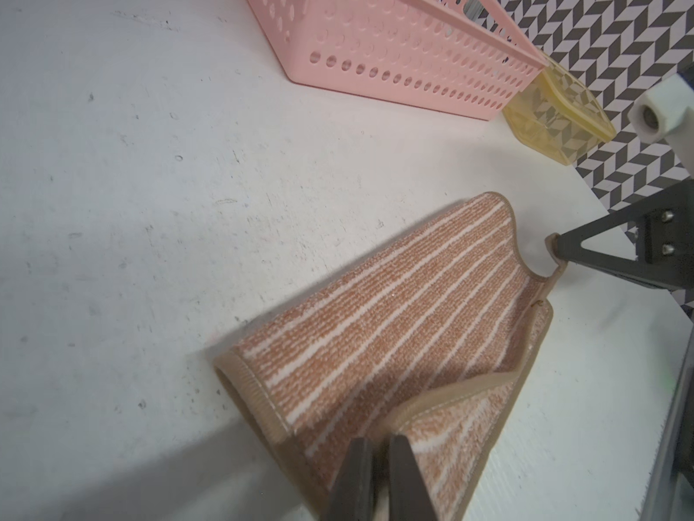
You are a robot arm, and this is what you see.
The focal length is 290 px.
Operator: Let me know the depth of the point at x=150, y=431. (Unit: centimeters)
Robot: About 9.8 centimeters
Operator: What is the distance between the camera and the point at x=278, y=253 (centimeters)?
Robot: About 15.5 centimeters
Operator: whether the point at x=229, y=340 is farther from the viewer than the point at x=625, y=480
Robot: No
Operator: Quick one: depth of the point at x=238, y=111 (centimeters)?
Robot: About 19.6 centimeters
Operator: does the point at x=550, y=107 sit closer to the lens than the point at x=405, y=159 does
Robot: No
